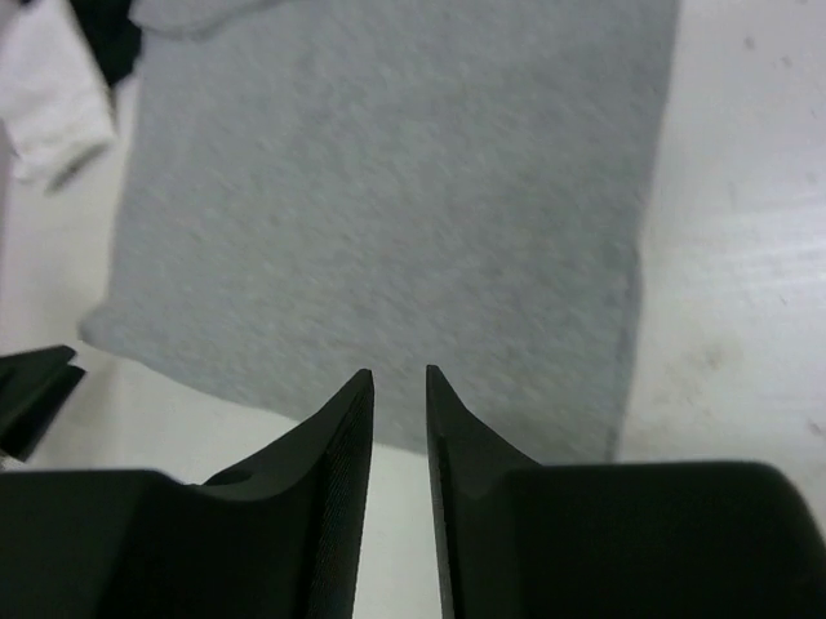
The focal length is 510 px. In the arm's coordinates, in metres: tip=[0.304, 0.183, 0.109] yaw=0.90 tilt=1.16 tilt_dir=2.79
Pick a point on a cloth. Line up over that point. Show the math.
Cloth: pixel (394, 187)
Where the gripper would land: (523, 388)
Error right in the image: about -0.065 m
Error up in the image: about 0.107 m
Image right, in the arm's axes = (cos(yaw), sin(yaw)) = (cos(0.90), sin(0.90)) = (0.622, 0.783)
Image up, in the arm's axes = (-sin(yaw), cos(yaw)) = (-0.783, 0.622)
Move = error right * image right + error up * image up = -0.065 * (0.622, 0.783) + 0.107 * (-0.783, 0.622) = (-0.124, 0.016) m
New position = tip + move = (0.304, 0.183) + (-0.124, 0.016) = (0.180, 0.199) m
Length of the move = sqrt((-0.124)^2 + 0.016^2) = 0.125 m
Already lined up (within 0.02 m)? 0.125 >= 0.02, so no
